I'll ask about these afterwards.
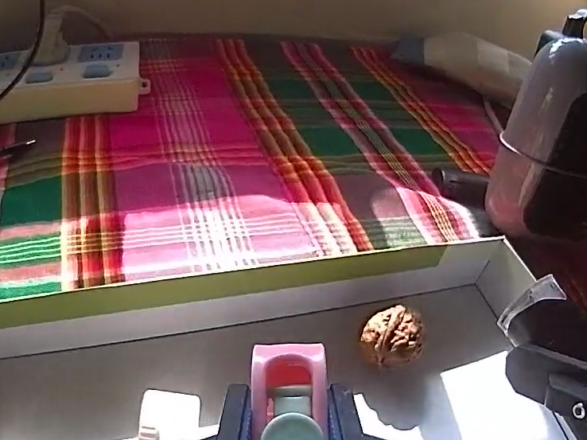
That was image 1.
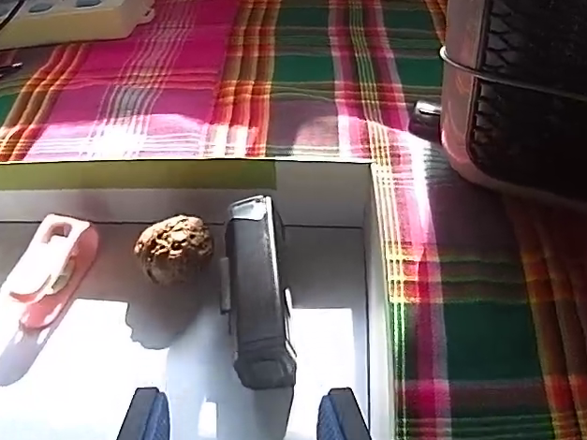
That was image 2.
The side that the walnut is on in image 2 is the left.
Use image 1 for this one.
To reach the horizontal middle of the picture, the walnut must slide left.
